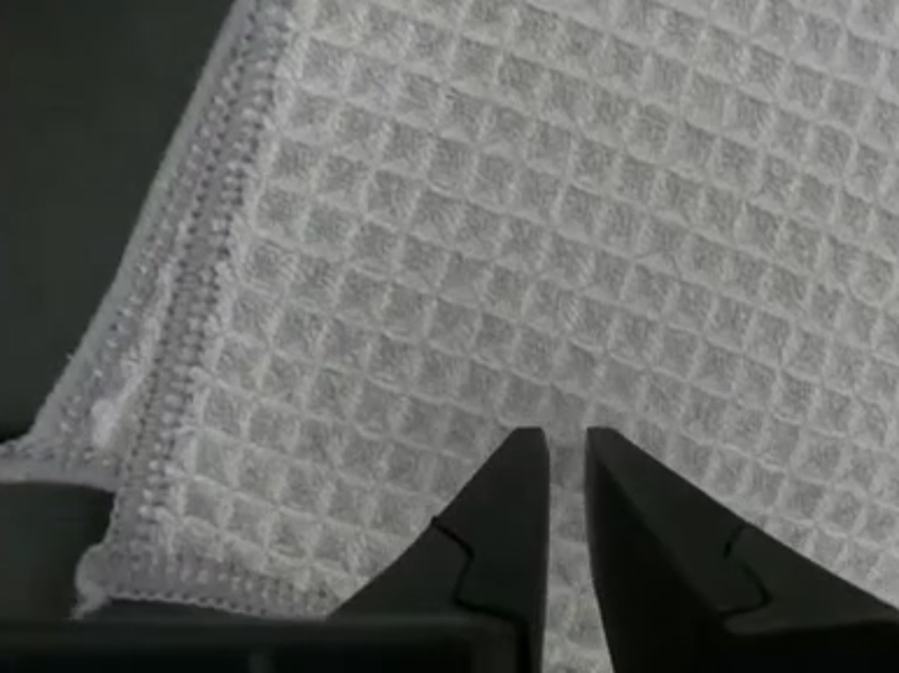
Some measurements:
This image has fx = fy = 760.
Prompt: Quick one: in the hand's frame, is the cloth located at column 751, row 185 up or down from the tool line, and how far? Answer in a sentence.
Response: In gripper coordinates, the vertical correction needed to align with the cloth located at column 751, row 185 is 36 mm up.

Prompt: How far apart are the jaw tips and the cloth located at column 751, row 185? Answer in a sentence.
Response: The cloth located at column 751, row 185 lies roughly 57 mm from the fingertips.

